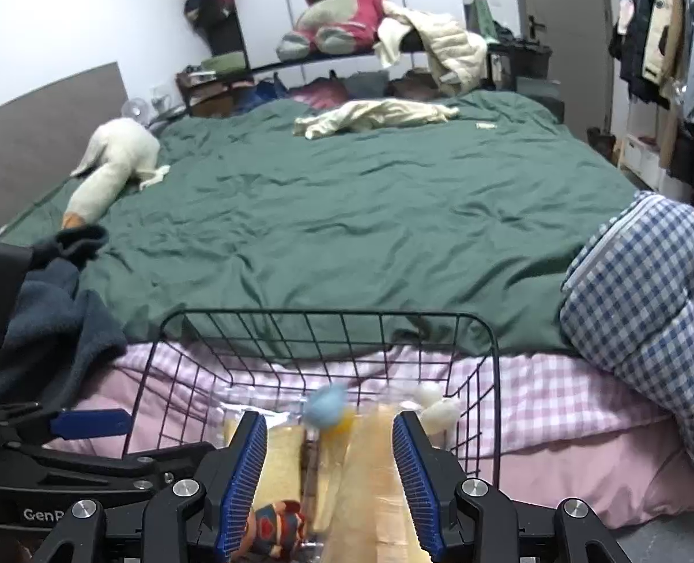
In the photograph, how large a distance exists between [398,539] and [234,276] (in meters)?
0.41

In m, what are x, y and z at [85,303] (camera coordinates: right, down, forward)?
(-0.374, 0.021, 0.406)

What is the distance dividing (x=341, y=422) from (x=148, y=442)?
0.25 meters

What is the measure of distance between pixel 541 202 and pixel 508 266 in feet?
0.80

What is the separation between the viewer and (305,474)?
28.0 cm

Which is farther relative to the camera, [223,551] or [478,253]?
[478,253]

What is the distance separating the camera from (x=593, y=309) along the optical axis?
0.961 ft

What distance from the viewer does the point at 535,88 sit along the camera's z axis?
122.1 centimetres

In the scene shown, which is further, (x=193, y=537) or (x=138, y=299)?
(x=138, y=299)

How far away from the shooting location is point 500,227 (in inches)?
19.73

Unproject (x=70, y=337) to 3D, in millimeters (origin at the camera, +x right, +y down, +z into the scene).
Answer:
(-392, 68, 385)

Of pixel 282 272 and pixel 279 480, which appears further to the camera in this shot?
pixel 282 272

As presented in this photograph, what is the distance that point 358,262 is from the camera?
0.48m

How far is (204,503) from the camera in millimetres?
66

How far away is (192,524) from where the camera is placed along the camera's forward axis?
5.9cm

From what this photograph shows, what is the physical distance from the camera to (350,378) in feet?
1.22

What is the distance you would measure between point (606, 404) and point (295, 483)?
31.5 cm

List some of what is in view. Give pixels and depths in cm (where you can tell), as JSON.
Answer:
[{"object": "light blue toy", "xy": [323, 400], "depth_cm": 30.4}, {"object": "black wire basket", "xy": [493, 373]}, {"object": "bagged bread slice", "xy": [363, 512], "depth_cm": 20.0}]
